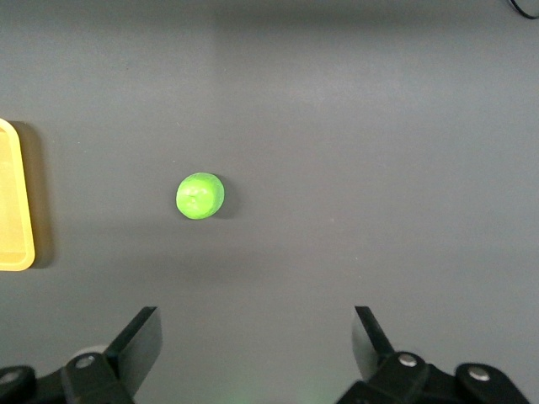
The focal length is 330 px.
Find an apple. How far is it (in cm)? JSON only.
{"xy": [201, 196], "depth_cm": 50.2}
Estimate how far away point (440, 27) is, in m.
0.503
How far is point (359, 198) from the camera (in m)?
0.566
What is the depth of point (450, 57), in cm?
51.3
